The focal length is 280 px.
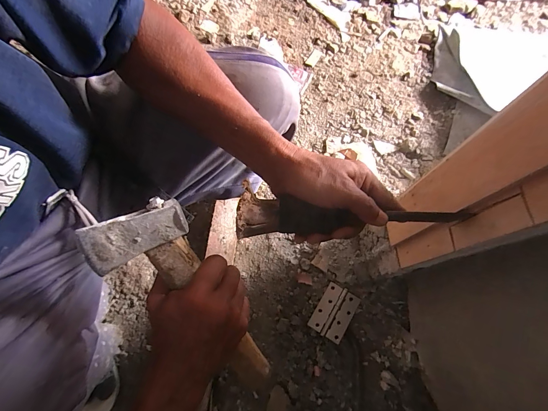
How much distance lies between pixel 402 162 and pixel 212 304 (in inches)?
26.13

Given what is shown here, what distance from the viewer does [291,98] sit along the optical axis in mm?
348

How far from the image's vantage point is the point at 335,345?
1.827 ft

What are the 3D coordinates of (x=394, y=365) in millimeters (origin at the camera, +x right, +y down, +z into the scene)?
(232, 308, 539)

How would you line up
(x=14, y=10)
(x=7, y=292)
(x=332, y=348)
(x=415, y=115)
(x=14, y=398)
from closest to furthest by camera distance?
(x=14, y=10) < (x=14, y=398) < (x=7, y=292) < (x=332, y=348) < (x=415, y=115)

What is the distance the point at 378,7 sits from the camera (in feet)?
3.278

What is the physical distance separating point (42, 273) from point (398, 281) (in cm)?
57.5

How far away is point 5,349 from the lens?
9.41 inches

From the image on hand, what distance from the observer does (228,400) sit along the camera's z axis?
0.531 metres

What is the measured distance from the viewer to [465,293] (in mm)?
384

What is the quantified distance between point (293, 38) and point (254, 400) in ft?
3.320

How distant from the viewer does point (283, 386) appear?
53.7 centimetres

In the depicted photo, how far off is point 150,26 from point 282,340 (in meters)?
0.555

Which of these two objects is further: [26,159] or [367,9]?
[367,9]

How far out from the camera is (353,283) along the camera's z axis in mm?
579

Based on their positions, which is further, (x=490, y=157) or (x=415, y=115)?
(x=415, y=115)

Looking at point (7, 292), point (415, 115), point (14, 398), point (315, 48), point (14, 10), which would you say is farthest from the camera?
point (315, 48)

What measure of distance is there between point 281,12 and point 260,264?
2.884ft

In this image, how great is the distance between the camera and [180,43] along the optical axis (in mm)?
279

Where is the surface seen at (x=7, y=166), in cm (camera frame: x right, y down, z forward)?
(-20.7, -3.0, 21.7)

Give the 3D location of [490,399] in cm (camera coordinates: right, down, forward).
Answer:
(27.0, 24.2, 35.0)

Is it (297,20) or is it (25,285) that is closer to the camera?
(25,285)

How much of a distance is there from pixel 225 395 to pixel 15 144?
52.8cm
